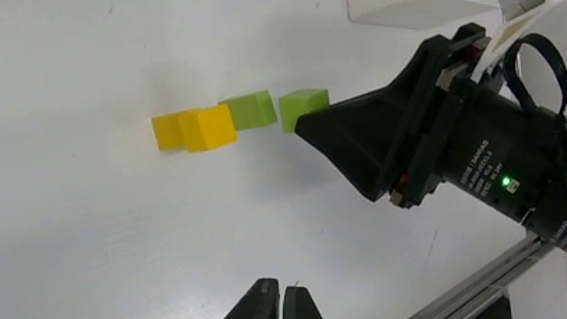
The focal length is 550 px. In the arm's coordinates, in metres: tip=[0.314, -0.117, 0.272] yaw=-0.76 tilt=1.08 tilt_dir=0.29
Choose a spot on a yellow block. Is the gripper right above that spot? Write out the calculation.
Yellow block: at (206, 129)
Spot straight below the gripper: (13, 255)
Offset right in the picture ≈ 0.094 m
Offset up in the picture ≈ 0.080 m
Picture right, in the arm's axes = (cos(yaw), sin(yaw)) = (cos(-0.76), sin(-0.76)) = (0.725, -0.689)
Picture up, in the arm's axes = (-sin(yaw), cos(yaw)) = (0.689, 0.725)
Move = offset right · picture right + offset up · picture up = 0.094 · (0.725, -0.689) + 0.080 · (0.689, 0.725) = (0.123, -0.007) m
Target = tip + move = (0.314, -0.117) + (0.123, -0.007) = (0.437, -0.124) m
Distance to move = √(0.123² + (-0.007)²) = 0.123 m
Lined up (within 0.02 m)? 0.123 ≥ 0.02, so no
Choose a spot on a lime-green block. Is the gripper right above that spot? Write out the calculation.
Lime-green block: at (298, 102)
Spot straight below the gripper: (13, 255)
Offset right in the picture ≈ 0.150 m
Offset up in the picture ≈ 0.102 m
Picture right, in the arm's axes = (cos(yaw), sin(yaw)) = (cos(-0.76), sin(-0.76)) = (0.725, -0.689)
Picture up, in the arm's axes = (-sin(yaw), cos(yaw)) = (0.689, 0.725)
Move = offset right · picture right + offset up · picture up = 0.150 · (0.725, -0.689) + 0.102 · (0.689, 0.725) = (0.179, -0.029) m
Target = tip + move = (0.314, -0.117) + (0.179, -0.029) = (0.493, -0.146) m
Distance to move = √(0.179² + (-0.029)²) = 0.181 m
Lined up (within 0.02 m)? 0.181 ≥ 0.02, so no
